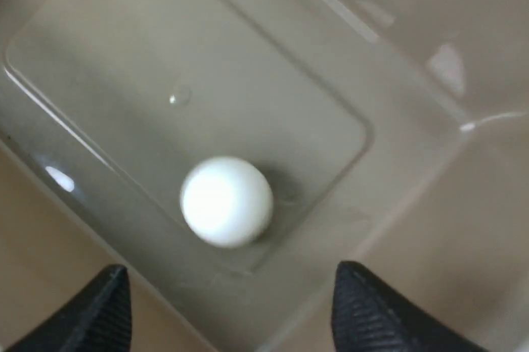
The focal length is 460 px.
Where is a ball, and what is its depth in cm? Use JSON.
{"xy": [226, 194], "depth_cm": 20.1}
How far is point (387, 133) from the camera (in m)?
0.219
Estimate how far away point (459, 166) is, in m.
0.214
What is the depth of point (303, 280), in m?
0.221
